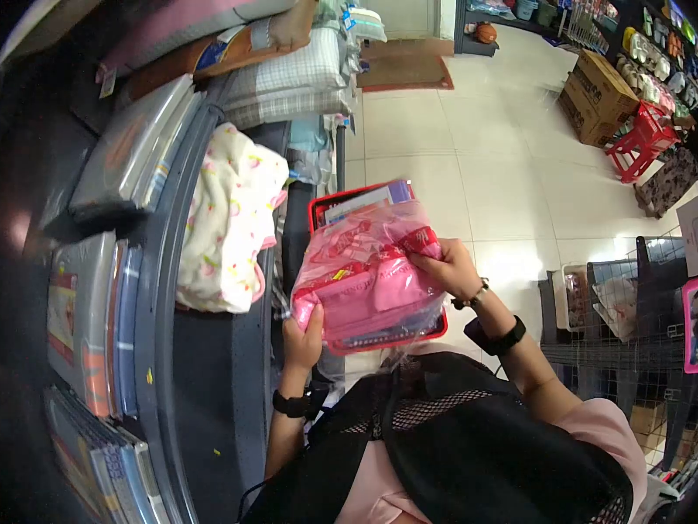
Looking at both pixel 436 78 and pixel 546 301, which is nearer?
pixel 546 301

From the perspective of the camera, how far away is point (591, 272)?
0.74 meters

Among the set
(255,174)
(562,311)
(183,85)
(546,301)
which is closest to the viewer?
(183,85)

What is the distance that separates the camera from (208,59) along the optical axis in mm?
345

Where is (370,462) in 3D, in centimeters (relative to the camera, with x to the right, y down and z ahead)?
(1.9, 18.6, 19.8)

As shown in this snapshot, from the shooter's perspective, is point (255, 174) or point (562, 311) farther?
point (562, 311)

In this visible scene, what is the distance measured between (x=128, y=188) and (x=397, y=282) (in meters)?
0.39

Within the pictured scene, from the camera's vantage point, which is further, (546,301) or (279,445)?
(546,301)

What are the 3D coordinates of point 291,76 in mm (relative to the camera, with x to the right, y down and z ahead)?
(-156, -490, 576)

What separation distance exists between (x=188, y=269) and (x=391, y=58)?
2111 millimetres

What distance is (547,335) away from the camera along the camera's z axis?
1052 mm

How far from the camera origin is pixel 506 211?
133.1 centimetres

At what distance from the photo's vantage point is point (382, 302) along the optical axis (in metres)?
0.34

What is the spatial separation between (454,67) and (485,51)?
1.396 ft

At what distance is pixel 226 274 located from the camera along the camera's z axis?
1.721 ft

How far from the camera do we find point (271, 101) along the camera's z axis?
661mm

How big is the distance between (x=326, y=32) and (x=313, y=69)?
0.22 metres

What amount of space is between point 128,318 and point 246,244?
1.050ft

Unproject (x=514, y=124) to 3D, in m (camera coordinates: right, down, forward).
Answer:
(1.141, -0.950, 1.421)

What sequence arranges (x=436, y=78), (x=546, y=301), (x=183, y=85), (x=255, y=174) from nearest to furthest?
1. (x=183, y=85)
2. (x=255, y=174)
3. (x=546, y=301)
4. (x=436, y=78)

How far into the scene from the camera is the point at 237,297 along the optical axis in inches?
21.19

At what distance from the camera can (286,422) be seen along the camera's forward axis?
13.48 inches

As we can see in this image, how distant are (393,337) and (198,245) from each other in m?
0.53
